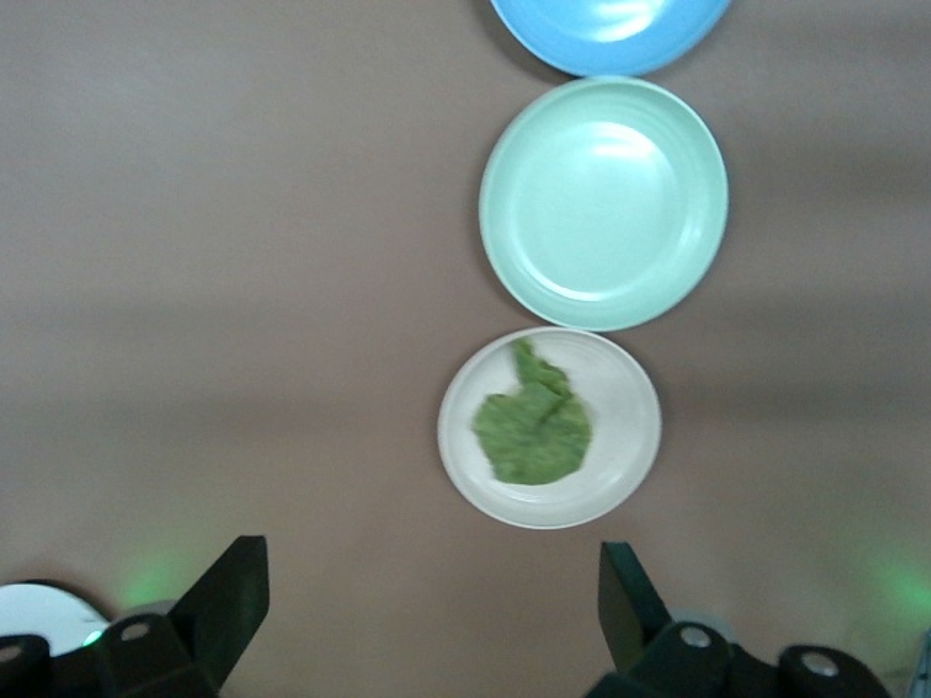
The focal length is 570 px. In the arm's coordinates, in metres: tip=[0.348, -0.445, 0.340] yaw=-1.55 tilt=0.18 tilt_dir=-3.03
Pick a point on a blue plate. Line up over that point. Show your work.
Blue plate: at (611, 34)
Where the gripper would land: (451, 322)
Gap right in the image ≈ 0.129 m
Gap up in the image ≈ 0.225 m
Image right, in the arm's axes = (cos(yaw), sin(yaw)) = (cos(-1.55), sin(-1.55)) = (0.021, -1.000)
Image up, in the arm's axes = (-sin(yaw), cos(yaw)) = (1.000, 0.021)
Move = gap right * image right + gap up * image up = 0.129 * (0.021, -1.000) + 0.225 * (1.000, 0.021) = (0.228, -0.124) m
Target = tip + move = (0.348, -0.445) + (0.228, -0.124) = (0.576, -0.569) m
Distance to move = sqrt(0.228^2 + (-0.124)^2) = 0.260 m
Lined up to begin with (within 0.02 m)? 0.260 >= 0.02, so no
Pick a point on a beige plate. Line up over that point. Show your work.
Beige plate: at (626, 428)
Where the gripper would land: (451, 322)
Gap right in the image ≈ 0.160 m
Gap up in the image ≈ -0.103 m
Image right, in the arm's axes = (cos(yaw), sin(yaw)) = (cos(-1.55), sin(-1.55)) = (0.021, -1.000)
Image up, in the arm's axes = (-sin(yaw), cos(yaw)) = (1.000, 0.021)
Move = gap right * image right + gap up * image up = 0.160 * (0.021, -1.000) + (-0.103) * (1.000, 0.021) = (-0.100, -0.162) m
Target = tip + move = (0.348, -0.445) + (-0.100, -0.162) = (0.248, -0.607) m
Distance to move = sqrt((-0.100)^2 + (-0.162)^2) = 0.190 m
Lined up to begin with (within 0.02 m)? 0.190 >= 0.02, so no
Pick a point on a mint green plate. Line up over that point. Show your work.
Mint green plate: at (604, 204)
Where the gripper would land: (451, 322)
Gap right in the image ≈ 0.129 m
Gap up in the image ≈ 0.099 m
Image right, in the arm's axes = (cos(yaw), sin(yaw)) = (cos(-1.55), sin(-1.55)) = (0.021, -1.000)
Image up, in the arm's axes = (-sin(yaw), cos(yaw)) = (1.000, 0.021)
Move = gap right * image right + gap up * image up = 0.129 * (0.021, -1.000) + 0.099 * (1.000, 0.021) = (0.102, -0.127) m
Target = tip + move = (0.348, -0.445) + (0.102, -0.127) = (0.450, -0.572) m
Distance to move = sqrt(0.102^2 + (-0.127)^2) = 0.163 m
Lined up to begin with (within 0.02 m)? 0.163 >= 0.02, so no
